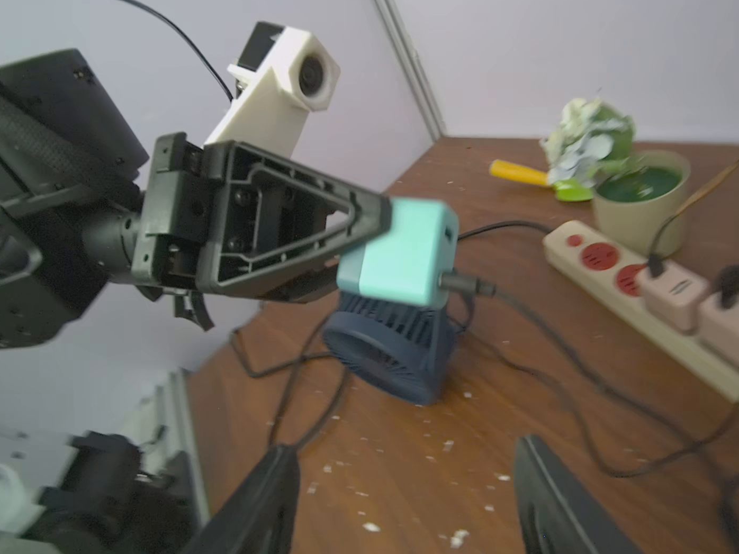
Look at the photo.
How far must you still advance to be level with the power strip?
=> 0.296 m.
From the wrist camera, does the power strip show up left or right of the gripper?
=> Right.
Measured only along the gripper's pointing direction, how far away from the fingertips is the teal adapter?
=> 0.075 m.
